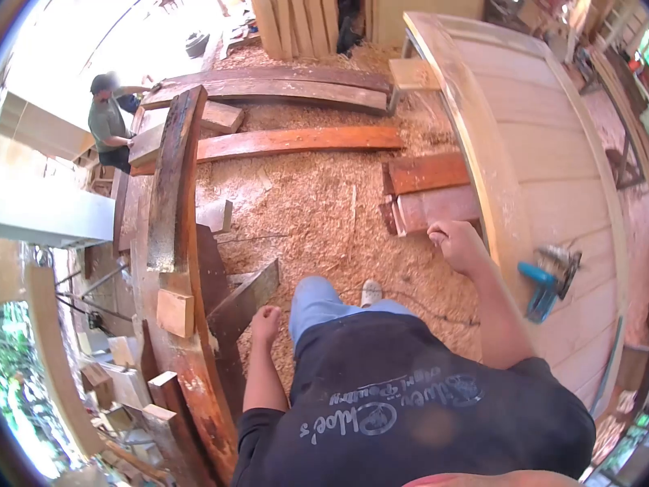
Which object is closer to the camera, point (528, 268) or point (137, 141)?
point (528, 268)

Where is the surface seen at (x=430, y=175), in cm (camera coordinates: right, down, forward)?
(46.6, -30.1, 100.2)

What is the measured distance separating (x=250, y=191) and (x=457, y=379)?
1564 mm

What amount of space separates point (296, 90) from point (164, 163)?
1147 mm

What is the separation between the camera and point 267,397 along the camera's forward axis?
1.317 feet

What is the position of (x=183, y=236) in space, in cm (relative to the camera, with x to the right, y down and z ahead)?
(-44.8, -1.8, 69.7)

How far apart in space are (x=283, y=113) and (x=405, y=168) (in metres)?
1.02

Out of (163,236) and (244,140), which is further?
(244,140)

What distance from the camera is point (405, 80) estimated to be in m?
0.69

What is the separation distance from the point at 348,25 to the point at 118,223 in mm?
3247

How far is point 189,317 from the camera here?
65.8 centimetres

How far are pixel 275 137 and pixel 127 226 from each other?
7.776 ft

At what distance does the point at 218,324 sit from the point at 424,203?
956mm

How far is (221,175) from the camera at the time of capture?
62.42 inches

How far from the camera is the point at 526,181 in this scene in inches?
21.76

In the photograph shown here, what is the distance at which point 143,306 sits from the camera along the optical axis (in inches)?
31.64

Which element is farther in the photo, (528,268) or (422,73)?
(422,73)

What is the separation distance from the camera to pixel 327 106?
1.52 meters

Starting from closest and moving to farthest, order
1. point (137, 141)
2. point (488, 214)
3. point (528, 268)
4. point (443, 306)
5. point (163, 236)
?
point (528, 268)
point (488, 214)
point (163, 236)
point (443, 306)
point (137, 141)

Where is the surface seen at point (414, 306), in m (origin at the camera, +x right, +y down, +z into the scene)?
(0.527, 0.377, 1.380)

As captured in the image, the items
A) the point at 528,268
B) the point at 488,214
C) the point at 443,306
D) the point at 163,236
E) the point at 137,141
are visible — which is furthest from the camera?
the point at 137,141

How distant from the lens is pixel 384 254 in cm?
141.9

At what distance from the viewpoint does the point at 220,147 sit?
1.50 metres
